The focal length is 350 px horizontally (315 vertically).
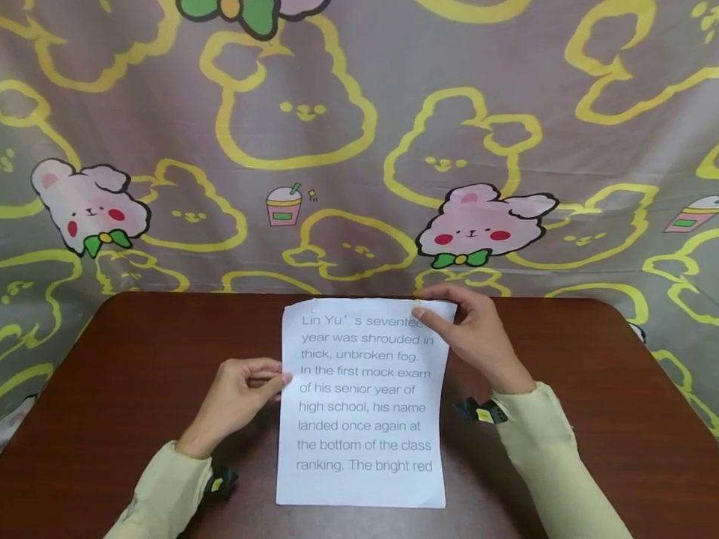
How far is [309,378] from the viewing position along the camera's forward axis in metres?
0.458

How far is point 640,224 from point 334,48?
536 mm

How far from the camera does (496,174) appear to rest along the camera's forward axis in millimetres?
510

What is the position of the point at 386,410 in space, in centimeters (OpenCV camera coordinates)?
(3.4, 20.7, 47.4)

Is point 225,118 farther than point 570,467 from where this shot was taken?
Yes

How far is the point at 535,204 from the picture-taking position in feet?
1.783

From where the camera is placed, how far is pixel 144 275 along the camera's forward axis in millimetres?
649

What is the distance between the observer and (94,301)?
637mm

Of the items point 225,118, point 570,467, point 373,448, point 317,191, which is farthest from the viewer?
point 317,191

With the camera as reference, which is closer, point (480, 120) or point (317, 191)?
point (480, 120)

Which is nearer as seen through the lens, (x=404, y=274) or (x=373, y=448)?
(x=373, y=448)

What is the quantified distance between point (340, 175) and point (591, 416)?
0.495 metres

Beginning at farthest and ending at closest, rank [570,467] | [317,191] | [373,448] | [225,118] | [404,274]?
[404,274]
[317,191]
[373,448]
[225,118]
[570,467]

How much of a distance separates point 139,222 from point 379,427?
504 millimetres

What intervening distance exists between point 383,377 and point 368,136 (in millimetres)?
345

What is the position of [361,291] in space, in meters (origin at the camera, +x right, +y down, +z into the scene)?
(0.002, 0.048, 0.710)

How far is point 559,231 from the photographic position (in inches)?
22.99

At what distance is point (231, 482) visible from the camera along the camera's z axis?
0.419 m

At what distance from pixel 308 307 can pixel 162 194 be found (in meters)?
0.312

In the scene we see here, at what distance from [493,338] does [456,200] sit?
25.1 centimetres

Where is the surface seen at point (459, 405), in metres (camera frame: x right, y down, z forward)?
(0.119, 0.181, 0.438)

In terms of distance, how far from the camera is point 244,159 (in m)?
0.461

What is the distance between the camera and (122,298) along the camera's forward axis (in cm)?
67.7
